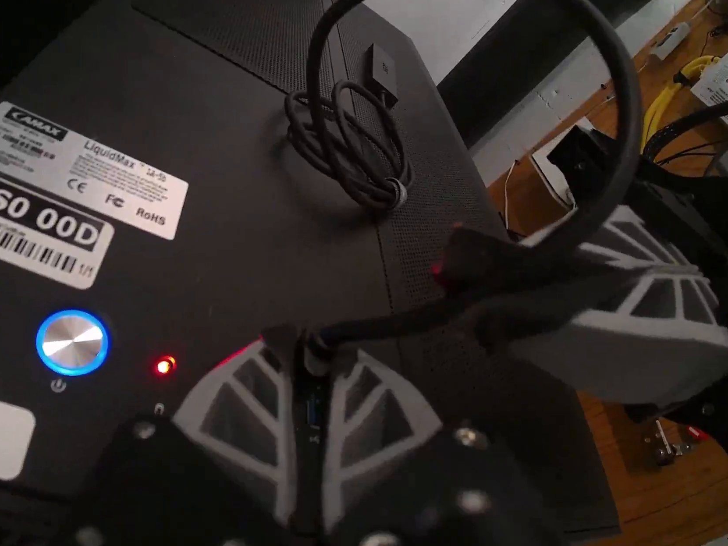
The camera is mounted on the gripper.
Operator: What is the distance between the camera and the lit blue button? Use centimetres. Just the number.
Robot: 10.2
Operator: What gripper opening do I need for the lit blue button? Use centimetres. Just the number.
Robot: 1.8
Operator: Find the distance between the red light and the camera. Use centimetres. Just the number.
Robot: 11.3
